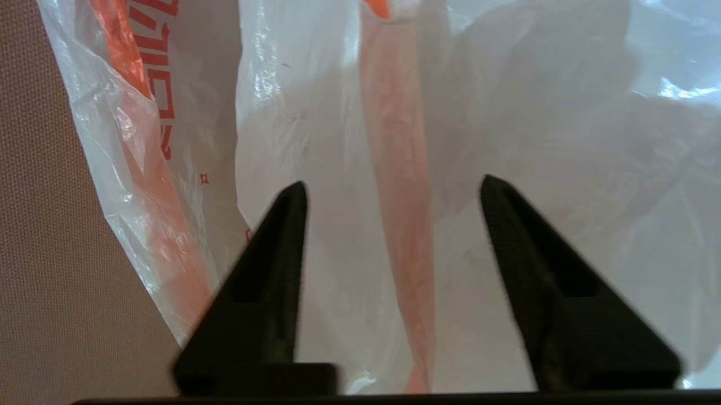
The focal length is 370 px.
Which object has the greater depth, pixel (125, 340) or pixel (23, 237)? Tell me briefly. Pixel (125, 340) is deeper.
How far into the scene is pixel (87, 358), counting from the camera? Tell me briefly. 7.9 in, roughly.
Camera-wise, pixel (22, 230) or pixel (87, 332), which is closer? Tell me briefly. The nearer one is pixel (22, 230).
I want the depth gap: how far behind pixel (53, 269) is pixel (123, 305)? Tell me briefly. 1.6 in more distance.
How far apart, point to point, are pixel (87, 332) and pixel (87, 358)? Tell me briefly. It comes to 0.7 in.
